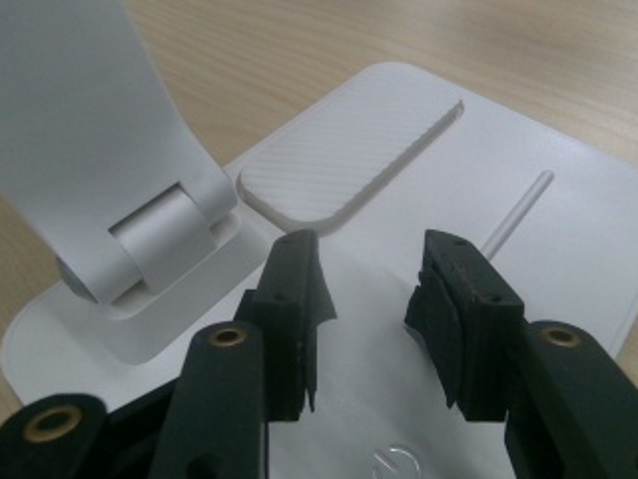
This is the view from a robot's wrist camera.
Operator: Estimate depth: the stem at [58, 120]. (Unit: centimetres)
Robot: 8.0 cm
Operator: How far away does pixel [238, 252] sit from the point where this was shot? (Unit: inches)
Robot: 4.5 in
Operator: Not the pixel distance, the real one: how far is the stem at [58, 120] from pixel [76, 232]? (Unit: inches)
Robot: 0.8 in
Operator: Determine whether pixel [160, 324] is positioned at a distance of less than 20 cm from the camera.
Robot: yep
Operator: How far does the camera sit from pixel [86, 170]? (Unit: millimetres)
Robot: 85 mm
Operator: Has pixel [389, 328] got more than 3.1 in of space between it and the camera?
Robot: yep
